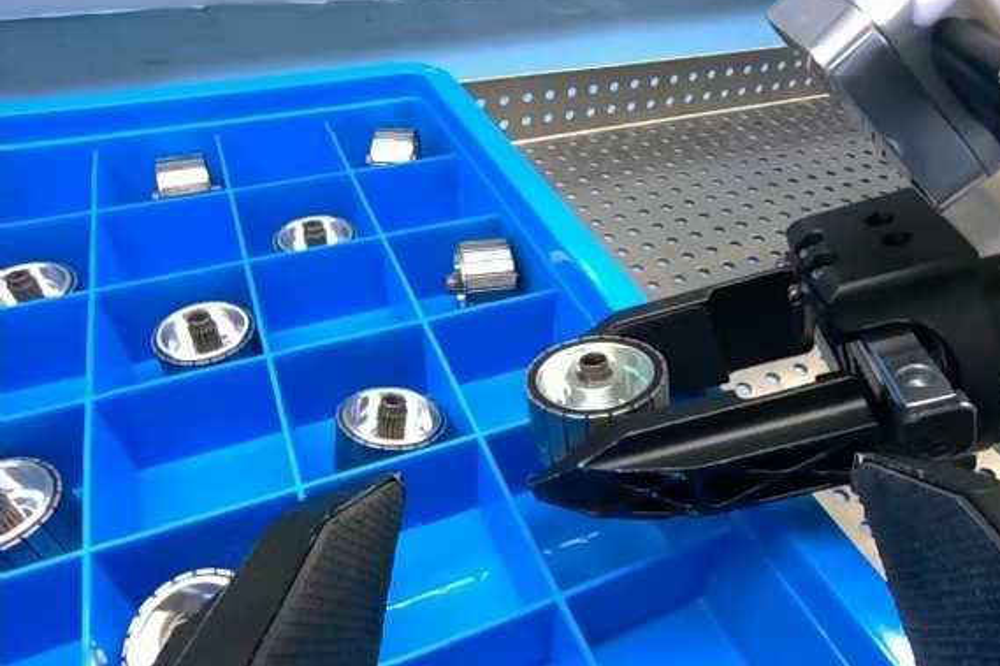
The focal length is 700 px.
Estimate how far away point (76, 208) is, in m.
0.286
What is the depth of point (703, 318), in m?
0.182
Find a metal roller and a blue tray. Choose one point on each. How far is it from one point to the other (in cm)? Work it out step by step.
Metal roller: at (594, 380), depth ≈ 16.6 cm
Blue tray: at (584, 661), depth ≈ 15.6 cm
Gap across the image ≈ 6.3 cm
Depth gap = 16.6 - 15.6 = 1.0 cm
Distance = √(gap across the image² + depth gap²) = √(6.3² + 1.0²) = 6.4 cm
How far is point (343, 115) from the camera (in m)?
0.324
